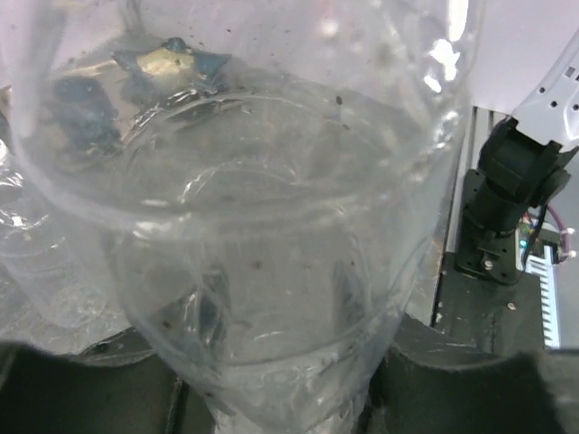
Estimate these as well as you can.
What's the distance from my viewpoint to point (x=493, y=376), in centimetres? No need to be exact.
4

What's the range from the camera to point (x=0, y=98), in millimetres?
607

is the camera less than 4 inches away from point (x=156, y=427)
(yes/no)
Yes

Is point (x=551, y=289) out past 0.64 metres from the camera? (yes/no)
No

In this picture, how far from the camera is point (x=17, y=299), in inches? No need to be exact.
15

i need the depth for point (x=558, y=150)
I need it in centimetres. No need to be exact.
39

